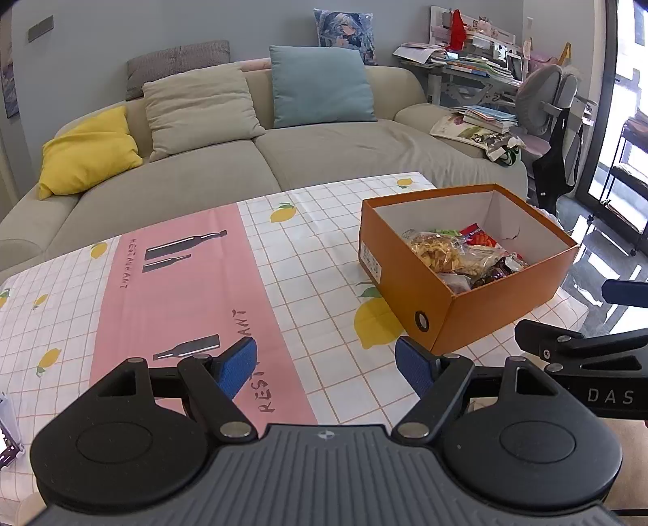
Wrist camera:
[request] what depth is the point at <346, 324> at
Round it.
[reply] 40 cm
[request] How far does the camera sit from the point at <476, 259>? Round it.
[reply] 44 cm
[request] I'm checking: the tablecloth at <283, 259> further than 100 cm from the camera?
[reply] no
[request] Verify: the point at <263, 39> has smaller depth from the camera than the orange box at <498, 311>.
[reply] no
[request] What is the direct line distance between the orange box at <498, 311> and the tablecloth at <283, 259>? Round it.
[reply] 34 cm
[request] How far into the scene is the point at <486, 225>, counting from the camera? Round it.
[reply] 55 cm
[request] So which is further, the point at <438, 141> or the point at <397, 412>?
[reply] the point at <438, 141>
